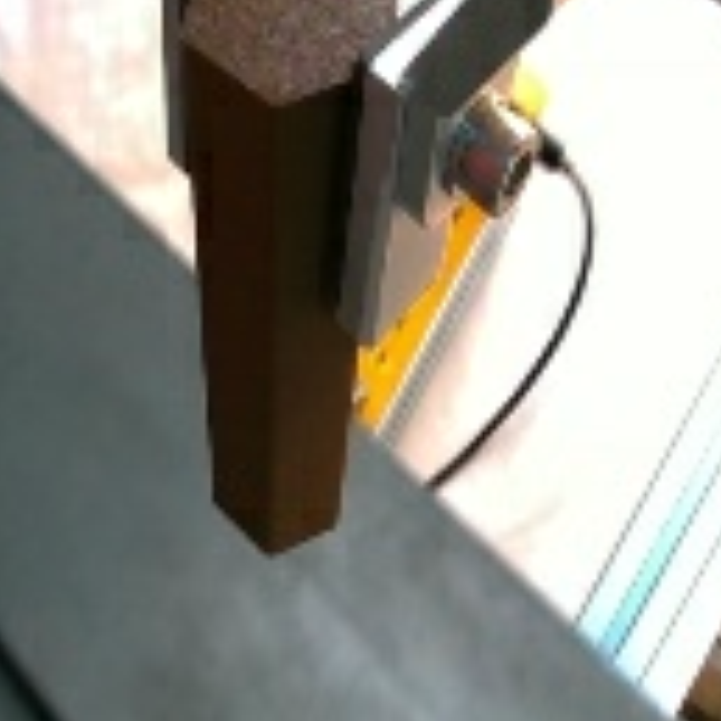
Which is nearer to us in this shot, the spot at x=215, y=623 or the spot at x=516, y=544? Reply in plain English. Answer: It's the spot at x=215, y=623.
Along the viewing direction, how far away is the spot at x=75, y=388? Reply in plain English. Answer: Roughly 17.7 inches from the viewpoint.
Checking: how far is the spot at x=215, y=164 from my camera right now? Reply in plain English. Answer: Close to 5.0 inches.
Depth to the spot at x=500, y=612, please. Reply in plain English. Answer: Maybe 16.9 inches.
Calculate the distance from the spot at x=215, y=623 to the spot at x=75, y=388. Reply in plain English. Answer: Around 5.1 inches, point to point.
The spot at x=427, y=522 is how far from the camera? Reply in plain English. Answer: About 17.7 inches from the camera.
